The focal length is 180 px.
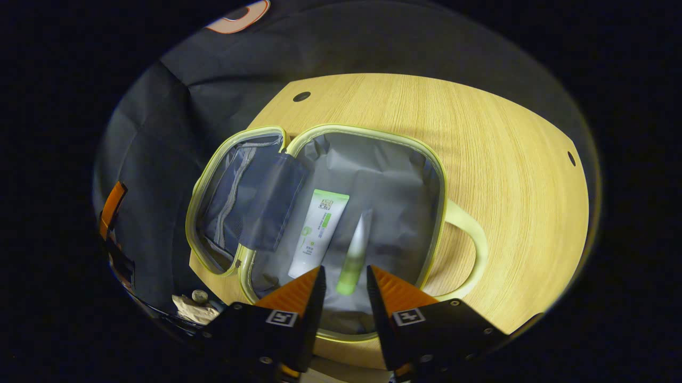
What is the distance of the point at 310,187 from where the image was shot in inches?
10.42

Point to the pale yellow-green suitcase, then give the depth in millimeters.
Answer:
(438,175), 172 millimeters

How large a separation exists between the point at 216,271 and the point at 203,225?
0.13m

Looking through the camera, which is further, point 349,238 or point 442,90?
point 442,90

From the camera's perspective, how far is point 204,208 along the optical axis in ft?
0.88

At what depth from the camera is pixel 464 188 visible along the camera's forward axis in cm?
22.0

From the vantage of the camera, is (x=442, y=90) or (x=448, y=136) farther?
(x=442, y=90)

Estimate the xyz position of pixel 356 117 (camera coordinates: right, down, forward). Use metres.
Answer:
(0.031, -0.189, 0.322)

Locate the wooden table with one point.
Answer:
[511, 159]

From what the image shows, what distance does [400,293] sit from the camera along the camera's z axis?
0.09 m

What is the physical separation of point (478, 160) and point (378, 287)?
0.29 meters

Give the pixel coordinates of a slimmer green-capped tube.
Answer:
(356, 250)

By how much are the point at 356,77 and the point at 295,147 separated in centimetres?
37.4

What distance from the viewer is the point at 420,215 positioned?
0.686 feet

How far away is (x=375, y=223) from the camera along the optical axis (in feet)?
0.74

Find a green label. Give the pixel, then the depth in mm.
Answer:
(326, 221), 233 mm

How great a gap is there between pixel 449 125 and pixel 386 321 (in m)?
0.36

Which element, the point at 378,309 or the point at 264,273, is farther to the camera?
the point at 264,273

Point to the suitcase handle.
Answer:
(471,239)

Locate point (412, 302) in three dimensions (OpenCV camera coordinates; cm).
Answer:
(4.1, 7.0, 7.4)

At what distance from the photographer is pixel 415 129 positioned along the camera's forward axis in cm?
27.7

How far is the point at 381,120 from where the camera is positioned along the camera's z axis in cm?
30.3
